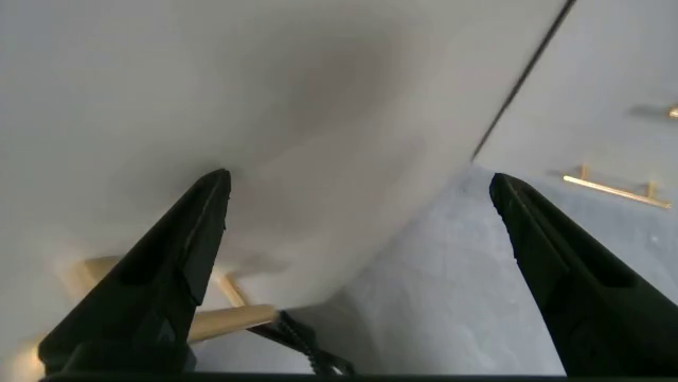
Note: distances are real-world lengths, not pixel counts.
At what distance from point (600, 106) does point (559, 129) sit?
0.073m

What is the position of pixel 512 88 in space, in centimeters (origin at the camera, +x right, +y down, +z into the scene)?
(22.3, -12.9, 43.9)

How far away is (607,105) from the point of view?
1.373 feet

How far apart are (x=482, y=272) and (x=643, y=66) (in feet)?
1.578

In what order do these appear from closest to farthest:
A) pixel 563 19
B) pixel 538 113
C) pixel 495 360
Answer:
pixel 563 19 < pixel 538 113 < pixel 495 360

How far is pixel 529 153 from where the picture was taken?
58.8cm

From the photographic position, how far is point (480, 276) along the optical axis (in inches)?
28.52

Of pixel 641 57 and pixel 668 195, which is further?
pixel 668 195

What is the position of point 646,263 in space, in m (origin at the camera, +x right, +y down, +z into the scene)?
(0.624, 0.150, 0.692)

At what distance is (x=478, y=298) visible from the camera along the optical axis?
28.10 inches

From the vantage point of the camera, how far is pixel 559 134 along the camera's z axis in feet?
1.661

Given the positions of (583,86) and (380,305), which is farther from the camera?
(380,305)

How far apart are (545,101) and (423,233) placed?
389 mm

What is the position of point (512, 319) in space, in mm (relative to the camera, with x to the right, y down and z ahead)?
(353, 264, 695)

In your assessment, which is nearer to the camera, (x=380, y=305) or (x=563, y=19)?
(x=563, y=19)

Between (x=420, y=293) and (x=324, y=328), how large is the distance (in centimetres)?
21.7

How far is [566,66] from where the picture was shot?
0.385 metres

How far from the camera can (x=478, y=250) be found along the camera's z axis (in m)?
0.738

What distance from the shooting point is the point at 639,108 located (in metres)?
0.406

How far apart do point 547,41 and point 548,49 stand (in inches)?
0.57

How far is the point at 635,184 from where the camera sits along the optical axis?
558 millimetres

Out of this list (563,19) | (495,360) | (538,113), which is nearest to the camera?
(563,19)

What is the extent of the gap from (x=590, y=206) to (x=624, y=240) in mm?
90
